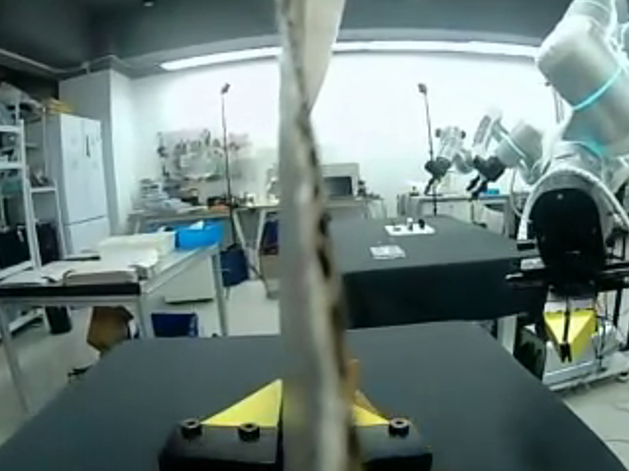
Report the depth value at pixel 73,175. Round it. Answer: 342 cm
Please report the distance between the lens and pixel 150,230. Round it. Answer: 435 cm
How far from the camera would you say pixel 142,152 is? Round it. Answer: 473 cm
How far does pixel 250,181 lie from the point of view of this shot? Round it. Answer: 478 cm
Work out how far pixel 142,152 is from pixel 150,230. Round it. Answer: 110 cm
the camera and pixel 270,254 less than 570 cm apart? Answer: yes
